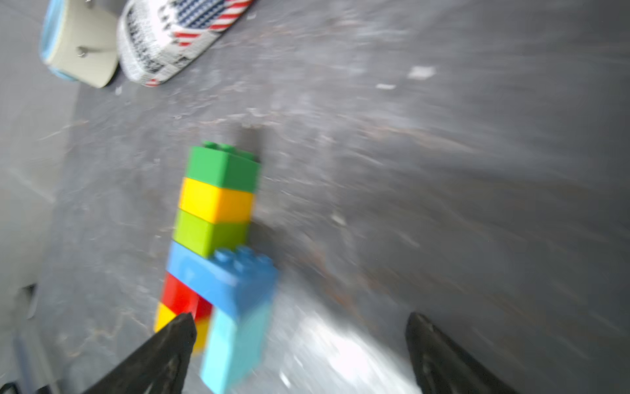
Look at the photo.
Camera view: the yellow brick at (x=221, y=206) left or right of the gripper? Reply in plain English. I'm going with left.
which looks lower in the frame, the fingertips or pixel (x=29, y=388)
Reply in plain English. In the frame, pixel (x=29, y=388) appears lower than the fingertips.
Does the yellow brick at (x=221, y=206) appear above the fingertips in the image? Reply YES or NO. YES.
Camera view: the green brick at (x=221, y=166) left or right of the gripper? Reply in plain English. I'm going with left.
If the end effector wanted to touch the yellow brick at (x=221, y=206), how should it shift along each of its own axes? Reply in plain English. You'd move 49 mm to the left, 26 mm up and 51 mm forward.
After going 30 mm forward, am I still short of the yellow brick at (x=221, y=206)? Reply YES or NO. YES
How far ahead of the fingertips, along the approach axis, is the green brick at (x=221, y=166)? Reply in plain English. It's 57 mm.
